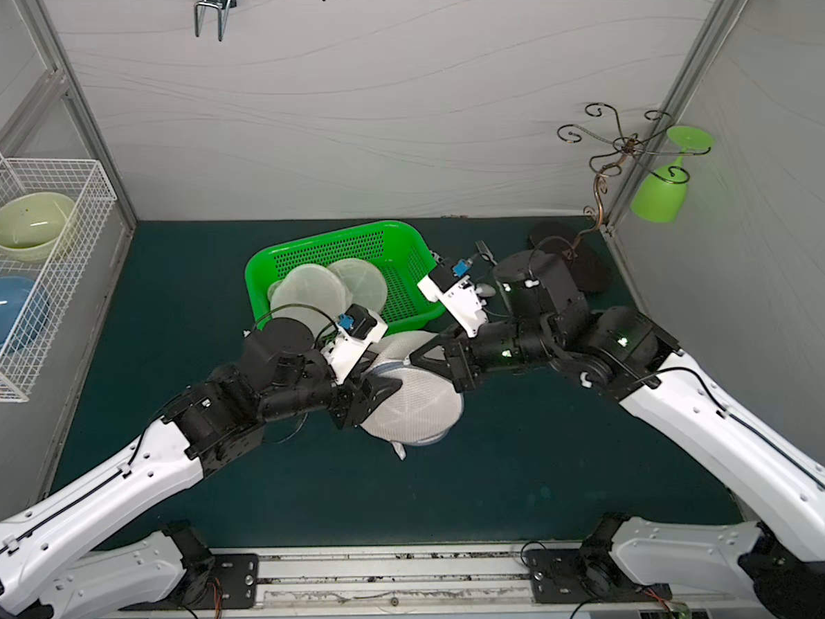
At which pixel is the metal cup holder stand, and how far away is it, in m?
(632, 145), 0.918 m
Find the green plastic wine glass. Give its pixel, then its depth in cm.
(662, 196), 96.6 cm
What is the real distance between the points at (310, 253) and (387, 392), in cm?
48.0
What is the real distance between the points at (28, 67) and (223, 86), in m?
0.333
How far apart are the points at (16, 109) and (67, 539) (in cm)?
72.9
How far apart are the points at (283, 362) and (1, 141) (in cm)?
62.5
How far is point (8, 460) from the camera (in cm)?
82.2
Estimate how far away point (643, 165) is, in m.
1.126
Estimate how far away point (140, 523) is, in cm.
48.1
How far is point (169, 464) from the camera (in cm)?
47.8
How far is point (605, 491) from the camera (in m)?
0.833
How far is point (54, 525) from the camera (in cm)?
42.9
